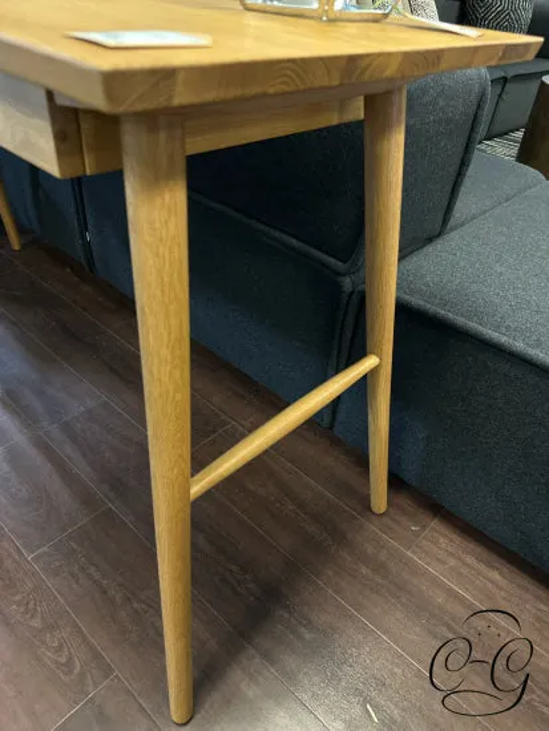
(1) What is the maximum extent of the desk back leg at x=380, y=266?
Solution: ~0.71 meters.
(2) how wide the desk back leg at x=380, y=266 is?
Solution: ~0.05 meters.
